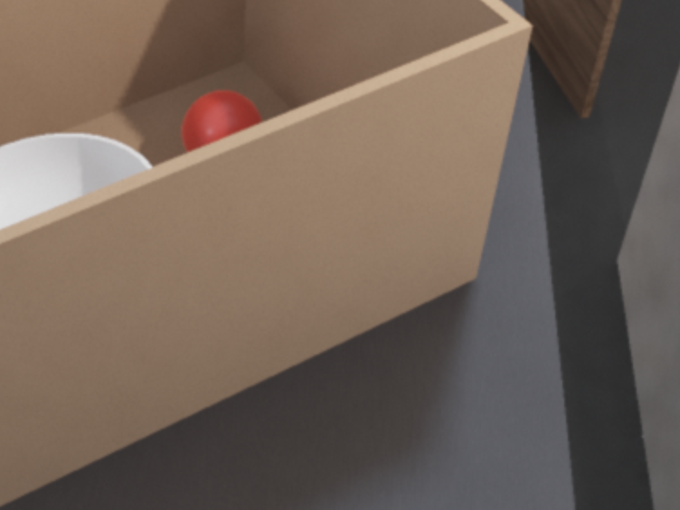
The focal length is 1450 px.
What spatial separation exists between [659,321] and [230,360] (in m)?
1.007

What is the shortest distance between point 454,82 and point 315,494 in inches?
10.52

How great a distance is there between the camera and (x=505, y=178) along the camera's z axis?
44.39 inches

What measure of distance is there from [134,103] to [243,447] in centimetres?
34.8

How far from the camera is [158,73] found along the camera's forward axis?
1.147 meters

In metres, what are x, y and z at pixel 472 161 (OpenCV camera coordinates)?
(0.085, -0.060, 0.950)

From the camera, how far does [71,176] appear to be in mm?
992

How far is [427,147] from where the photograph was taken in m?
0.909

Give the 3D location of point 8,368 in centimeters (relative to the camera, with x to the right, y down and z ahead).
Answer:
(-18.6, 6.3, 79.8)

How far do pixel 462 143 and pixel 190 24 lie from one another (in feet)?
0.995

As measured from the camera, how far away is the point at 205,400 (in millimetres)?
940

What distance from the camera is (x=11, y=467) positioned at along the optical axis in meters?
0.859

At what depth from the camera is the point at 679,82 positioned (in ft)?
6.002

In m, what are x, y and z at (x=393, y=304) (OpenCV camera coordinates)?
(0.036, 0.034, 1.005)

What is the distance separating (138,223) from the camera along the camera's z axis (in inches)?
31.01

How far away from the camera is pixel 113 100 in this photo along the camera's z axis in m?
1.135
